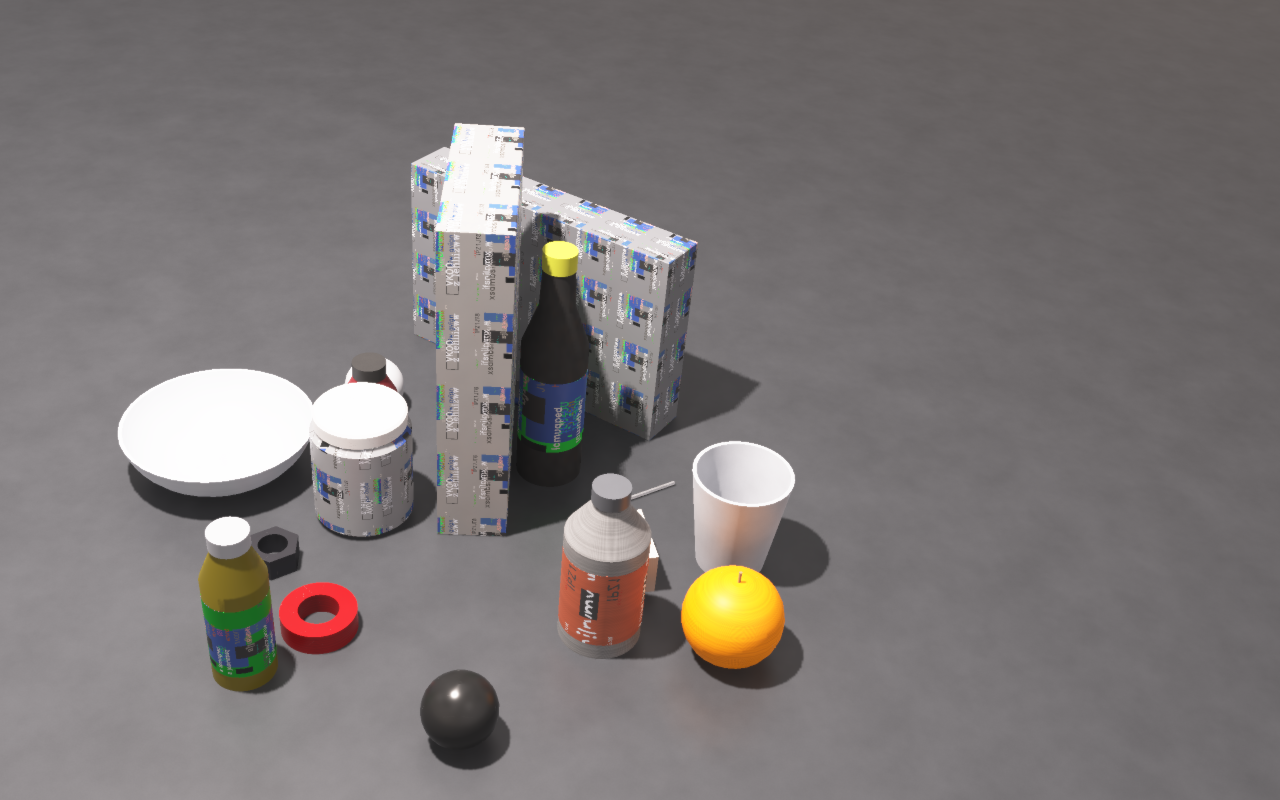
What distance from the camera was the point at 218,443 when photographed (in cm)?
120.1

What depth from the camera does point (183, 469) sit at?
1.167m

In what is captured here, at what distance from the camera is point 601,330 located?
1232 millimetres

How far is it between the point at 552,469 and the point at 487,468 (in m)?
0.106

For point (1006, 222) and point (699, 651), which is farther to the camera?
point (1006, 222)

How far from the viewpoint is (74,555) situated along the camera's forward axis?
1.074 metres

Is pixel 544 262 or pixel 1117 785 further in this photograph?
pixel 544 262

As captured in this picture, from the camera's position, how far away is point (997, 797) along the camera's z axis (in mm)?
954

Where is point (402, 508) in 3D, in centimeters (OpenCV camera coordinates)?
(-20.4, 9.3, 112.2)

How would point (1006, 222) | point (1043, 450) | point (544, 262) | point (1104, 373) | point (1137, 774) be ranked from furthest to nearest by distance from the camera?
point (1006, 222), point (1104, 373), point (1043, 450), point (544, 262), point (1137, 774)

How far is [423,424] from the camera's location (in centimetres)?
125.7

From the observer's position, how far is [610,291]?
1203 millimetres

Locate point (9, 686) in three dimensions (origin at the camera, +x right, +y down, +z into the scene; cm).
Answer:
(-46.3, 21.1, 95.9)

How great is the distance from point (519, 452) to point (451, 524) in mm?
105

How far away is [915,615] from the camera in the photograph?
43.35 inches

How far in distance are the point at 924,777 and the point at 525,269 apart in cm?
58.9

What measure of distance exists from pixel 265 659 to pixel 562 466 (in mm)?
329
